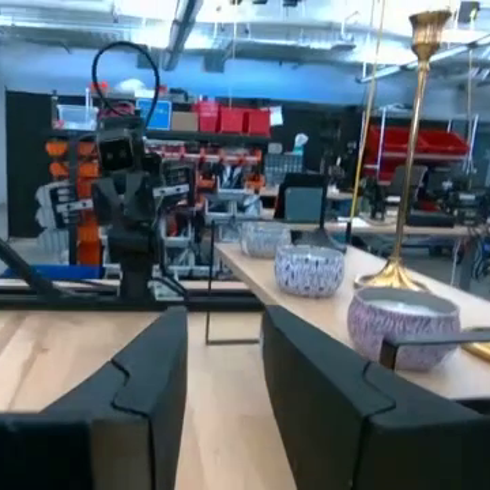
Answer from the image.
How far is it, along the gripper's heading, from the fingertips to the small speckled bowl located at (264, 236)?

39.1 cm

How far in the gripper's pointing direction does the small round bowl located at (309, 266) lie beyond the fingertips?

24.8 cm

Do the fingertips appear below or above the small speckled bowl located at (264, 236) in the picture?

below

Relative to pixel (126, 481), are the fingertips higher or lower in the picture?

higher

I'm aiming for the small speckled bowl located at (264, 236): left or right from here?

right

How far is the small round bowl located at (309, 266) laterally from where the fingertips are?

right 9.8 cm

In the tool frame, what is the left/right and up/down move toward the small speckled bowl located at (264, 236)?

right 8.7 cm and down 11.3 cm

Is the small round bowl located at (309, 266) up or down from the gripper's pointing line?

down

